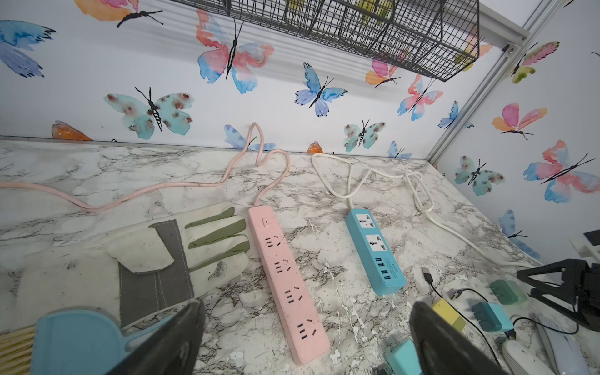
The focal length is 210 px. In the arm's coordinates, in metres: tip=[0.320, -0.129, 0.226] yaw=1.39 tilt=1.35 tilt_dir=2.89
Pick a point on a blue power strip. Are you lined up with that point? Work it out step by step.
Blue power strip: at (373, 253)
Spot straight below the gripper: below the image
Gap right in the image ≈ 0.184 m
Gap up in the image ≈ 0.180 m
Image right, in the arm's axes = (cos(yaw), sin(yaw)) = (cos(1.39), sin(1.39)) = (0.180, 0.984)
Image up, in the arm's axes = (-sin(yaw), cos(yaw)) = (-0.984, 0.180)
Move = gap right × image right + gap up × image up = 0.184 × (0.180, 0.984) + 0.180 × (-0.984, 0.180) = (-0.144, 0.213) m
Target = tip + move = (0.320, -0.129) + (-0.144, 0.213) = (0.176, 0.084) m
Length of the move = √((-0.144)² + 0.213²) = 0.257 m
Lined up (within 0.02 m)? 0.257 ≥ 0.02, so no
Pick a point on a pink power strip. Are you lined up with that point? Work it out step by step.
Pink power strip: at (285, 279)
Spot straight below the gripper: below the image
Gap right in the image ≈ 0.028 m
Gap up in the image ≈ 0.112 m
Image right, in the arm's axes = (cos(yaw), sin(yaw)) = (cos(1.39), sin(1.39)) = (0.180, 0.984)
Image up, in the arm's axes = (-sin(yaw), cos(yaw)) = (-0.984, 0.180)
Move = gap right × image right + gap up × image up = 0.028 × (0.180, 0.984) + 0.112 × (-0.984, 0.180) = (-0.105, 0.048) m
Target = tip + move = (0.320, -0.129) + (-0.105, 0.048) = (0.215, -0.081) m
Length of the move = √((-0.105)² + 0.048²) = 0.115 m
Lined up (within 0.02 m)? 0.115 ≥ 0.02, so no
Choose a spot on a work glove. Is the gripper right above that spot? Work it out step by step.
Work glove: at (146, 253)
Spot straight below the gripper: below the image
Gap right in the image ≈ -0.164 m
Gap up in the image ≈ 0.128 m
Image right, in the arm's axes = (cos(yaw), sin(yaw)) = (cos(1.39), sin(1.39)) = (0.180, 0.984)
Image up, in the arm's axes = (-sin(yaw), cos(yaw)) = (-0.984, 0.180)
Move = gap right × image right + gap up × image up = -0.164 × (0.180, 0.984) + 0.128 × (-0.984, 0.180) = (-0.155, -0.138) m
Target = tip + move = (0.320, -0.129) + (-0.155, -0.138) = (0.165, -0.267) m
Length of the move = √((-0.155)² + (-0.138)²) = 0.208 m
Lined up (within 0.02 m)? 0.208 ≥ 0.02, so no
